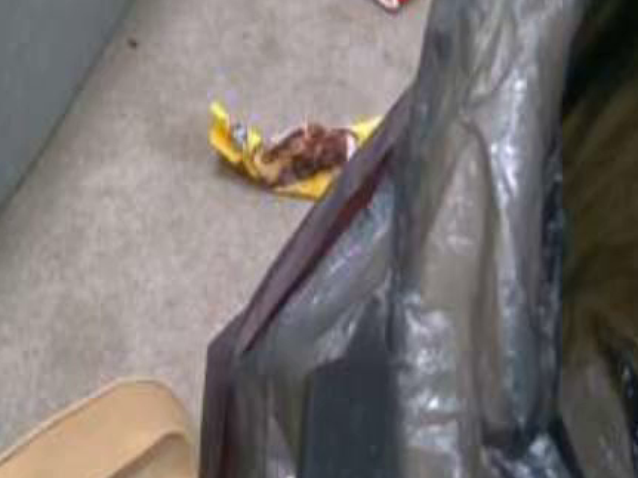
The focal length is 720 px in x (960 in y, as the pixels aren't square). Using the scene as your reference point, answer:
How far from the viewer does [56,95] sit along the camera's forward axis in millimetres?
733

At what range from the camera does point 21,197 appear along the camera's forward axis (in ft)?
2.27

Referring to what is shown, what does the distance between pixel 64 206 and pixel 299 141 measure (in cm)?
22.8

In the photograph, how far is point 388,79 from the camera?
0.90 m

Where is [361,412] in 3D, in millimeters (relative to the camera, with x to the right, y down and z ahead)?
(7, 22, 122)

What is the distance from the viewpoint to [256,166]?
0.74m

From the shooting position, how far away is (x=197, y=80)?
0.85 metres

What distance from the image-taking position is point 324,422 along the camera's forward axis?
0.401 ft

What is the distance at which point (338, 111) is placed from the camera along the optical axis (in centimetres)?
84.1

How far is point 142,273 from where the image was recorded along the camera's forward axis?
65.1 cm

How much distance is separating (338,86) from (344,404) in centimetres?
76.6

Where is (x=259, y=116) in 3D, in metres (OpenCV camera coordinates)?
(-0.064, -0.101, 0.821)

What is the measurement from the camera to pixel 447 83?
13.3 centimetres

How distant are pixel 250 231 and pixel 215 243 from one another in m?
0.04

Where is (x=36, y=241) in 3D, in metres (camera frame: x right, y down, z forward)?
(-0.253, 0.003, 0.663)
